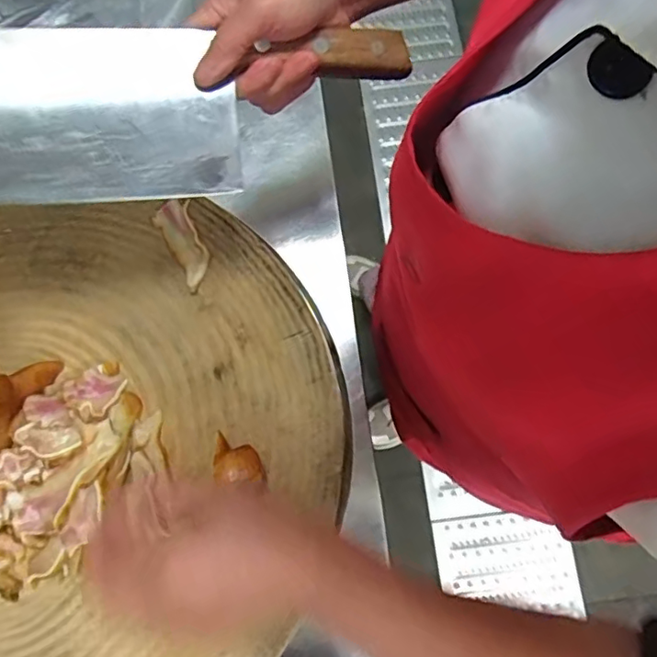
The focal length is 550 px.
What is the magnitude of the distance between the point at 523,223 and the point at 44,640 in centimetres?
42.4

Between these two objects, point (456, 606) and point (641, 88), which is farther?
point (456, 606)

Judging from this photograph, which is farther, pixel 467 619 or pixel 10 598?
pixel 10 598

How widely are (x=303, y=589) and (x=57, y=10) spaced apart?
632 mm

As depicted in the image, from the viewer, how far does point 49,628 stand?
404 millimetres

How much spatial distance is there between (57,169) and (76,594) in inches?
11.77

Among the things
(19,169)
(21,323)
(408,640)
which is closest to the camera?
(408,640)

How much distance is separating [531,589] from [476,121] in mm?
1297

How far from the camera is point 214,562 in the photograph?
30.7 centimetres

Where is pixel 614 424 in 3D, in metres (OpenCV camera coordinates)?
(0.091, 0.029, 0.186)

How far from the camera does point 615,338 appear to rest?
0.561 feet

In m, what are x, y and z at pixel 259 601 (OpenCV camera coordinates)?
(-0.037, 0.141, 0.306)

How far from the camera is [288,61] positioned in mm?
345

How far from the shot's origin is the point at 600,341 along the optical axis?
0.579 feet

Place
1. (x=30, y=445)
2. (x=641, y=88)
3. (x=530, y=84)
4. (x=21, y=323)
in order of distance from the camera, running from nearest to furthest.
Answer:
(x=641, y=88) → (x=530, y=84) → (x=30, y=445) → (x=21, y=323)

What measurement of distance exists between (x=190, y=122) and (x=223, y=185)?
46 mm

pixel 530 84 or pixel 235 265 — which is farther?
pixel 235 265

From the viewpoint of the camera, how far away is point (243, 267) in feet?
1.457

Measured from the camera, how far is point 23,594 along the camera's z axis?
0.406m

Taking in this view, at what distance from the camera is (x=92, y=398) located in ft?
1.373

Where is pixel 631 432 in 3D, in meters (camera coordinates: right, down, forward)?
(0.093, 0.031, 0.180)

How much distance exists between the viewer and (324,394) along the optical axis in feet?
1.411

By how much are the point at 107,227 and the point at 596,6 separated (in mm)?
390
